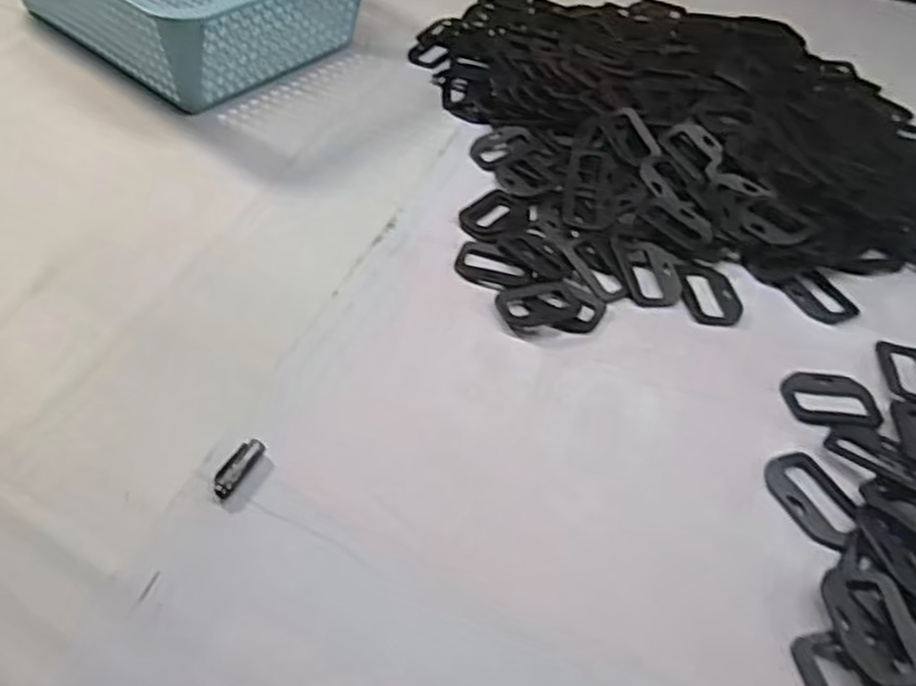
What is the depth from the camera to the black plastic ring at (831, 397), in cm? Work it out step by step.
Edges: (781, 396), (879, 408)
Physical span parallel to the image plane ≈ 6.8 cm
Span in pixels = √((879 − 781)² + (408 − 396)²) = 99 px
Focal length ≈ 750 px
Distance from the camera = focal length × physical span ÷ span in pixels = 750 × 6.8 ÷ 99 = 51.5 cm
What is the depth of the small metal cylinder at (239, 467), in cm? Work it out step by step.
Edges: (259, 439), (215, 496)
Physical span parallel to the image plane ≈ 4.3 cm
Span in pixels = √((259 − 215)² + (496 − 439)²) = 72 px
Distance from the camera = focal length × physical span ÷ span in pixels = 750 × 4.3 ÷ 72 = 44.8 cm
